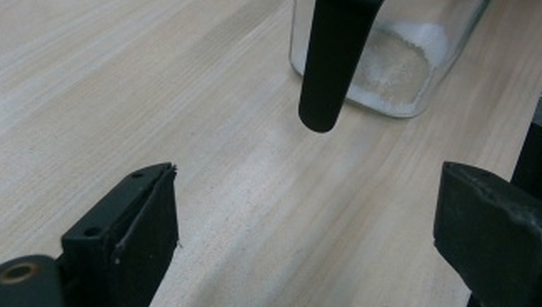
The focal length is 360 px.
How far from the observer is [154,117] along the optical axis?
0.549 feet

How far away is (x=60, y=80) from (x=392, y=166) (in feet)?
0.532

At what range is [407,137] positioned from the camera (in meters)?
0.165

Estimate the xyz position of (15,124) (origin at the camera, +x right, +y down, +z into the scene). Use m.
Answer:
(-0.113, -0.013, 0.163)

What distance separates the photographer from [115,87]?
0.177 m

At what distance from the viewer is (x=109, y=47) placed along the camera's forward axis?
19.3cm

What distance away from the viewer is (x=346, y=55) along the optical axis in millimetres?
116

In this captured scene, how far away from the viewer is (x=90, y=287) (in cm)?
6.4

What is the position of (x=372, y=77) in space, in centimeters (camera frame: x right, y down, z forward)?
(4.3, -3.2, 15.1)

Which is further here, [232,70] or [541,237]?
[232,70]

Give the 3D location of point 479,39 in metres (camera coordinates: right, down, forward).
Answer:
(0.122, -0.067, 0.208)

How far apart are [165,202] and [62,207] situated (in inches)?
2.98

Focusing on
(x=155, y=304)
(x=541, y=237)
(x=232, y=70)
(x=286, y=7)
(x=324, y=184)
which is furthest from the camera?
(x=286, y=7)

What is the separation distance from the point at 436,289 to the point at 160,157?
0.391 feet

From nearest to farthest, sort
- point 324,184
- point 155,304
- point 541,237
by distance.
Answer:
point 541,237, point 155,304, point 324,184

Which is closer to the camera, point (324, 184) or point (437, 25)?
point (437, 25)

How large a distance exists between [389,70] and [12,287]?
137mm

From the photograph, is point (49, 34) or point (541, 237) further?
point (49, 34)

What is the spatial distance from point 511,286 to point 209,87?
14.6 cm

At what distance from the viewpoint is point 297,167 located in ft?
0.506

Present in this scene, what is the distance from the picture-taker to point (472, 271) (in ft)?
0.261

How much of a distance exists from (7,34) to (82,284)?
0.191 m

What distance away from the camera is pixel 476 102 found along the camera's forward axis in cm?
17.9
